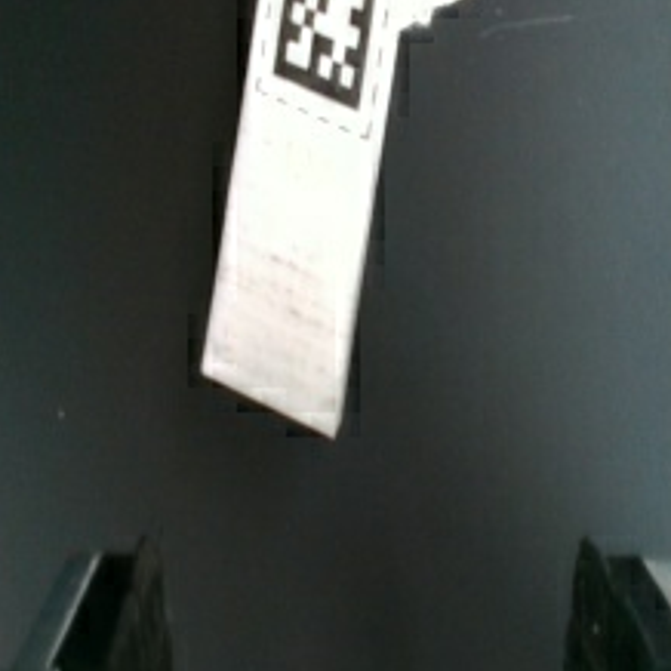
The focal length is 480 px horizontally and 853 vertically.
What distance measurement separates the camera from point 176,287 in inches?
5.42

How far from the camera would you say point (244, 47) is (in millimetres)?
138

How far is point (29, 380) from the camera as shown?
13.9 cm

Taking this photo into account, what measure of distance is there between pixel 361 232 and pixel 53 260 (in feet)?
0.30

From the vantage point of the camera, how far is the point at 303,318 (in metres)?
0.10

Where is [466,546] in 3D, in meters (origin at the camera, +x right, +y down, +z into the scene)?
(0.035, 0.032, 0.132)

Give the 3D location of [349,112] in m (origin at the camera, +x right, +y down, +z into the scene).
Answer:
(0.003, -0.027, 0.105)

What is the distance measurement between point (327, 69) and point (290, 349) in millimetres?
35

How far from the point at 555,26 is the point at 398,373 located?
0.227 ft

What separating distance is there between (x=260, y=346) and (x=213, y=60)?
0.06 meters

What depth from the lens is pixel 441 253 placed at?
0.13m

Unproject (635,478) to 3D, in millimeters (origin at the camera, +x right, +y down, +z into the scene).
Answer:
(80, 22, 130)

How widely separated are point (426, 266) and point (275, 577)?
0.209ft

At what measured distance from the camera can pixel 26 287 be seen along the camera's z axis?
0.14m

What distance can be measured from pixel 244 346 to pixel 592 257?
9.4 cm

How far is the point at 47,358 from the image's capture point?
0.456ft

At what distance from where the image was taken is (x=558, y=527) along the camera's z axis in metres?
0.13

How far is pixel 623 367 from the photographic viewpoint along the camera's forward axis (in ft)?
0.43
